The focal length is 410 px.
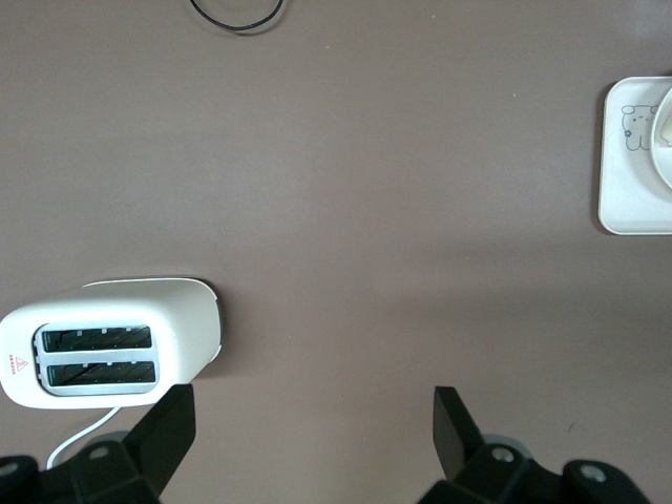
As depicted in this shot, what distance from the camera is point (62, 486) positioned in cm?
10.0

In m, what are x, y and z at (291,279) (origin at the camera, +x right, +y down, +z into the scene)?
(-0.072, 0.035, 0.616)

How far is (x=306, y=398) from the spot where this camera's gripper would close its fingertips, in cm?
49.8

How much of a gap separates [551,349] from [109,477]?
652 millimetres

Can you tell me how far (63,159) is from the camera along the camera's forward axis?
23.73 inches

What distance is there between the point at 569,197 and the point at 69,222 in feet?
2.459

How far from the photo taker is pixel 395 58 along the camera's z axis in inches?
22.84

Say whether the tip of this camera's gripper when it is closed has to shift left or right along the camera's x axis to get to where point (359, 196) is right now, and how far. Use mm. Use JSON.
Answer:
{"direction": "right", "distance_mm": 40}

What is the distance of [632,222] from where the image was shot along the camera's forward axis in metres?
0.594

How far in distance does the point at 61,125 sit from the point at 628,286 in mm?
880

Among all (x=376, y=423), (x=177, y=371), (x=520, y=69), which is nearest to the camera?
(x=177, y=371)

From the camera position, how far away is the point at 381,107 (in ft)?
1.928

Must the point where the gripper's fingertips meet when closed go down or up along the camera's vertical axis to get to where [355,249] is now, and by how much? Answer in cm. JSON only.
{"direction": "up", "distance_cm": 7.3}

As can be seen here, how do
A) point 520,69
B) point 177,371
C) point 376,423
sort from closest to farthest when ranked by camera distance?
point 177,371 < point 520,69 < point 376,423

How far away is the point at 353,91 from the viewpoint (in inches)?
23.08

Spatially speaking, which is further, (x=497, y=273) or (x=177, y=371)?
(x=497, y=273)

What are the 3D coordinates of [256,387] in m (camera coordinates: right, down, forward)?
(-0.129, 0.205, 0.634)

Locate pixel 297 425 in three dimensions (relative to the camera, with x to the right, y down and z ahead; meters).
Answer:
(-0.066, 0.267, 0.639)

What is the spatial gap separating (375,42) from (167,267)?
451 mm

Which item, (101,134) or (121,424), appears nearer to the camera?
(101,134)

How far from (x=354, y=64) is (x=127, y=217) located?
15.96 inches

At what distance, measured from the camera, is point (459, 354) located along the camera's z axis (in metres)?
0.623

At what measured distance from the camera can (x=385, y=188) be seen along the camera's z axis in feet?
1.967

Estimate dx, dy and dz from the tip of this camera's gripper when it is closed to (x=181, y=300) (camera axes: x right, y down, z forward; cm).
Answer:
(-19.5, -0.5, 36.3)

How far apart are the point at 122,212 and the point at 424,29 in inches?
20.39

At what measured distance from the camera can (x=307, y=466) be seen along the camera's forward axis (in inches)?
25.41
